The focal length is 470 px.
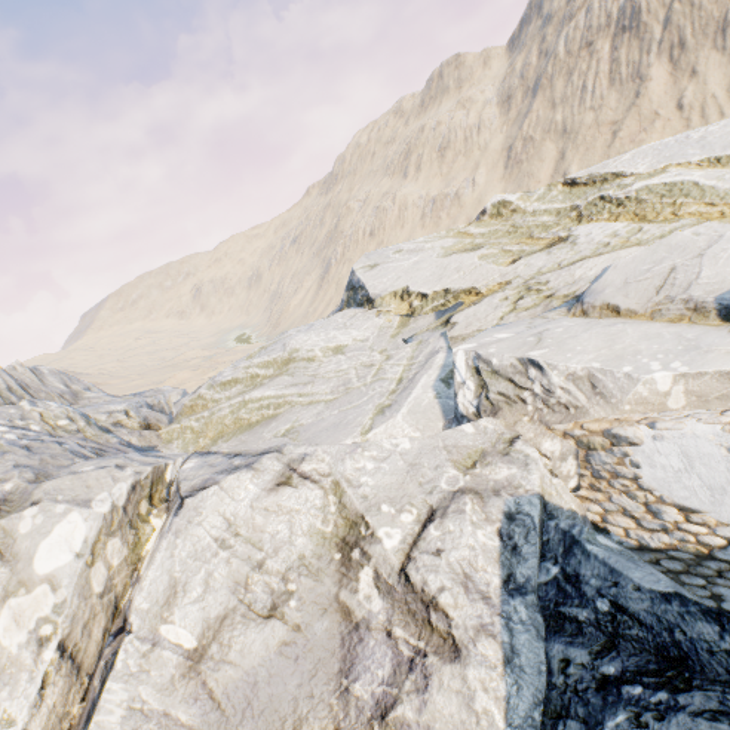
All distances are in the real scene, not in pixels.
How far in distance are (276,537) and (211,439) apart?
952 centimetres

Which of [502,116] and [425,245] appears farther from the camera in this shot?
[502,116]

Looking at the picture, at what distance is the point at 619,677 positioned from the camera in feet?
14.1

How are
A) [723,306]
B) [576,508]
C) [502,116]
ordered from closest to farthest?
[576,508] < [723,306] < [502,116]

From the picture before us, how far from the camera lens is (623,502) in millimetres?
6573

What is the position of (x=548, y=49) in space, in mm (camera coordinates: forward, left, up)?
(64185, -26039, 44518)

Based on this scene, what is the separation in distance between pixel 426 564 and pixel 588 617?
1761mm

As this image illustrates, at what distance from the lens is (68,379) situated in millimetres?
26724

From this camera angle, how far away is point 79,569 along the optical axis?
624 centimetres

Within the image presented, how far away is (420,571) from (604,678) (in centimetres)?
201

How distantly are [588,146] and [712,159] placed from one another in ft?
133

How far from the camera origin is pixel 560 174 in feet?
159

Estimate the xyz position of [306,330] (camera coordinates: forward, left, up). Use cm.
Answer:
(1691, 198, 125)

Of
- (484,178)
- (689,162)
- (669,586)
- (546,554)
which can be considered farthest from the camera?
(484,178)

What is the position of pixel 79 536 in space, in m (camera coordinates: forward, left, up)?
(6.50, 3.65, -2.20)

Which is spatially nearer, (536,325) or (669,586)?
(669,586)

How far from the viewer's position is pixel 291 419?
12.3 metres

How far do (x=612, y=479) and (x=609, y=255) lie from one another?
7.13m

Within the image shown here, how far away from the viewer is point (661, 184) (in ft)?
41.1

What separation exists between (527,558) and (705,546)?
2560 millimetres

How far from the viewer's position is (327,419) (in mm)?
11349

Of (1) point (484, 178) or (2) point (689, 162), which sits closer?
(2) point (689, 162)

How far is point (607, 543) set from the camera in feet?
17.7
